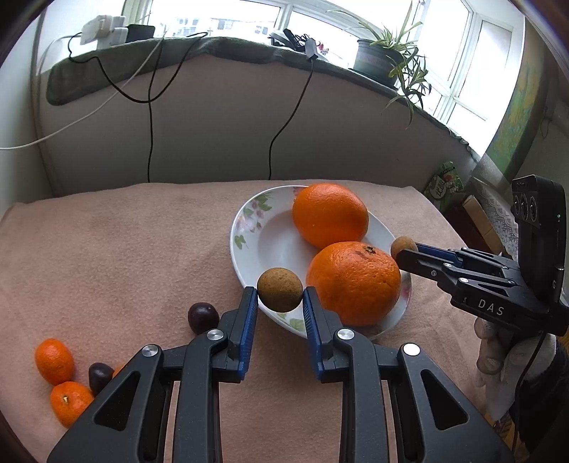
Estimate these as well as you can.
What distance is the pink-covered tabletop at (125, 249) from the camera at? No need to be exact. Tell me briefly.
Somewhere near 7 inches.

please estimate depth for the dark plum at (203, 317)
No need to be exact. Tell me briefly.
Depth: 5 inches.

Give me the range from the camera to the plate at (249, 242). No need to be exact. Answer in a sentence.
That's 7 inches.

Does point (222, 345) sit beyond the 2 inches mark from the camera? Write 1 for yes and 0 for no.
1

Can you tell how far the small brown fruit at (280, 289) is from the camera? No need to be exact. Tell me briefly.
Maybe 4 inches.

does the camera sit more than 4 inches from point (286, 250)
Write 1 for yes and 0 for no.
1

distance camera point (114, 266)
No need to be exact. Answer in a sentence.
I'd say 6 inches.

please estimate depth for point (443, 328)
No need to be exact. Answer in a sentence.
The depth is 7 inches.

